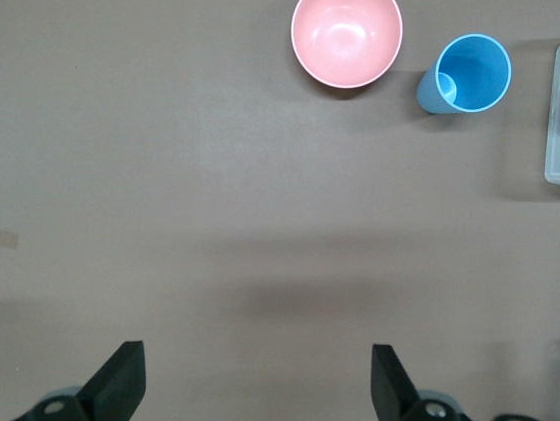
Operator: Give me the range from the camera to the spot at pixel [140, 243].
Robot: approx. 55.0 cm
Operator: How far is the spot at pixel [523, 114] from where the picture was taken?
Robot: approx. 52.1 cm
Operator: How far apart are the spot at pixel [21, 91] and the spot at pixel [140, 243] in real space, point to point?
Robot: approx. 26.2 cm
